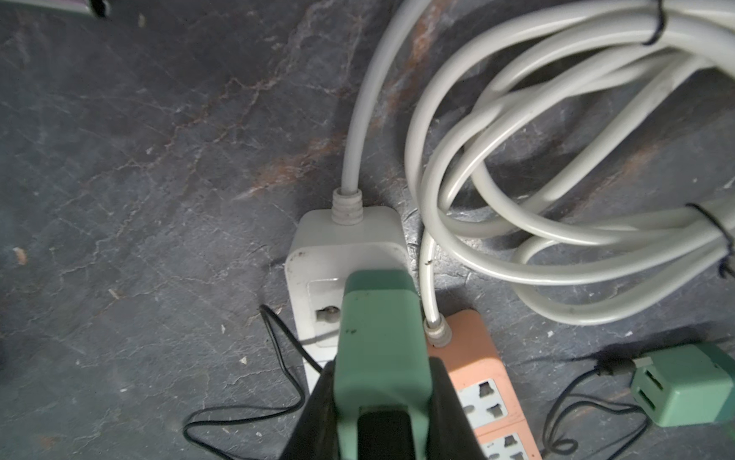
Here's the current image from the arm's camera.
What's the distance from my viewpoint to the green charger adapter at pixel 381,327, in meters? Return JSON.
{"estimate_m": 0.091}
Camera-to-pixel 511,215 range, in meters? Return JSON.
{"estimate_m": 0.113}
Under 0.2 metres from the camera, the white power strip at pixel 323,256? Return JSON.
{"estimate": true}
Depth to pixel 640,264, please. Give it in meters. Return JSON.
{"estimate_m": 0.100}
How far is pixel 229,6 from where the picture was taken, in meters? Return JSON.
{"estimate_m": 0.097}
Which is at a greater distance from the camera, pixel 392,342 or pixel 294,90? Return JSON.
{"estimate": "pixel 294,90"}
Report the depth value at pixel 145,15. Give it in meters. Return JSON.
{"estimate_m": 0.098}
